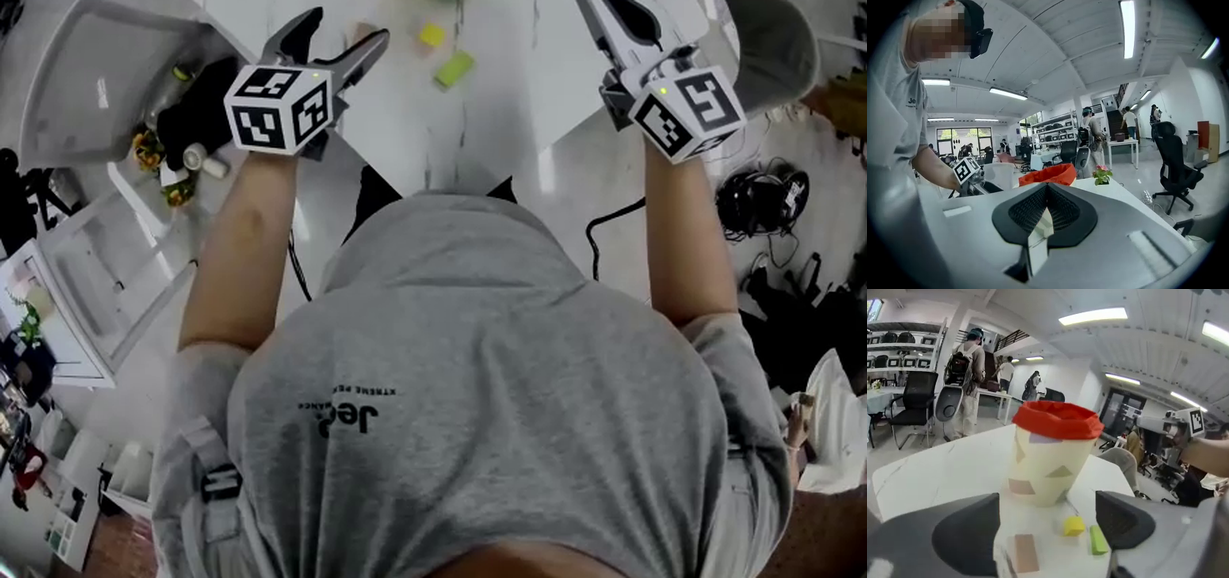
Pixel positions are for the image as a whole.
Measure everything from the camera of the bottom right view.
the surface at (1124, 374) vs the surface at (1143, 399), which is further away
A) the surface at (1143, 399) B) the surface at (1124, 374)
A) the surface at (1143, 399)
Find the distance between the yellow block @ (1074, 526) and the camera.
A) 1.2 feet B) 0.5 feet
B) 0.5 feet
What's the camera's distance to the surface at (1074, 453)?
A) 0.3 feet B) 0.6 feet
B) 0.6 feet
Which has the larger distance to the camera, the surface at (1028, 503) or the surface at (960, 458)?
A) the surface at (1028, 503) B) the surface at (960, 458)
B) the surface at (960, 458)
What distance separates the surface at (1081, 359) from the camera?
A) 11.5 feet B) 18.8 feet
A) 11.5 feet
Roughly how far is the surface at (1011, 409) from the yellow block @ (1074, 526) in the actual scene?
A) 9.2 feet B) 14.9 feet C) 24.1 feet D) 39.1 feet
B) 14.9 feet
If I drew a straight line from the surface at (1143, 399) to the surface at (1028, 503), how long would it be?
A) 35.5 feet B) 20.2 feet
B) 20.2 feet
